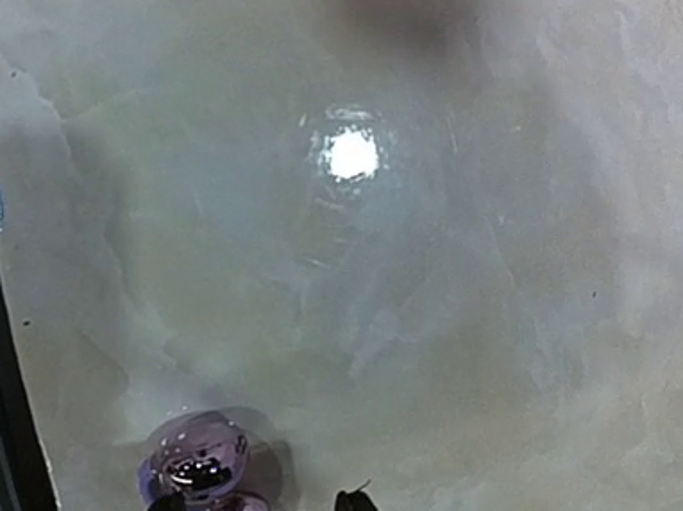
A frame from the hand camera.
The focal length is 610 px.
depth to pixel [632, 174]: 5.4in.
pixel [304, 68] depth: 4.6in.
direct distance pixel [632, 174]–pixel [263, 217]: 3.5in.
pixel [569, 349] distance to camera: 5.4in.
